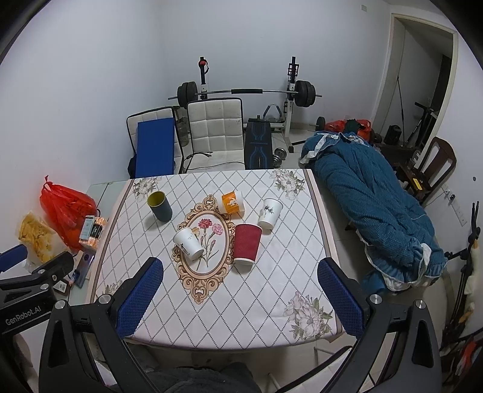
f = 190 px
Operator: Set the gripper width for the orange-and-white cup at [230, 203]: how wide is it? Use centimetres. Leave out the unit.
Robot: 9.2
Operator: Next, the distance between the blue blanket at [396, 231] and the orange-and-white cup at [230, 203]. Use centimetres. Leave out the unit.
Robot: 109.6
